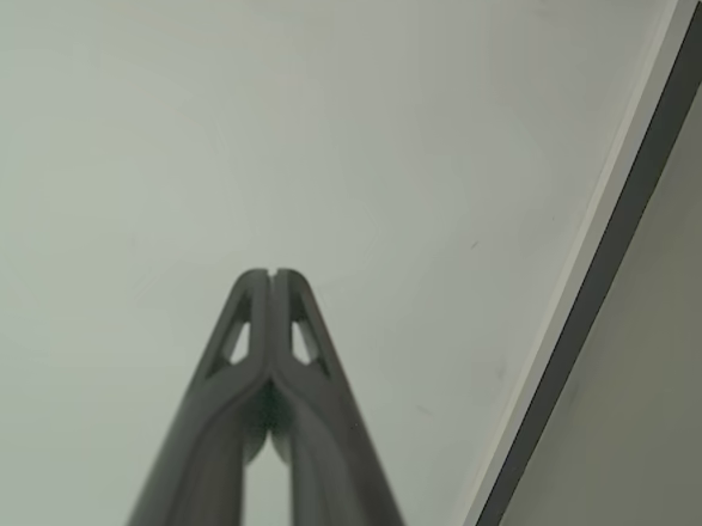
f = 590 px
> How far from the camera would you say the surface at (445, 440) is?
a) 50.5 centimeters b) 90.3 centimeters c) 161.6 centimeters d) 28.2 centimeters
b
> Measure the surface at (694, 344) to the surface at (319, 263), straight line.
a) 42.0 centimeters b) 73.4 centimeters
a
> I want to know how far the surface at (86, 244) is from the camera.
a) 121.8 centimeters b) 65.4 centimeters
b
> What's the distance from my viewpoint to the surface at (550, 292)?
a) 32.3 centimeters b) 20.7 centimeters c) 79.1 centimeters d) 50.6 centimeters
c
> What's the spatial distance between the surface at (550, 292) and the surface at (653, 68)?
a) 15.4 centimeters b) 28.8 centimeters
b
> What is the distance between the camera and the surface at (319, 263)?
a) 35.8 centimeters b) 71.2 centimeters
b
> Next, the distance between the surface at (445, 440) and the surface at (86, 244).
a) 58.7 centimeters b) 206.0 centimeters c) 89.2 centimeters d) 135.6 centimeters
a
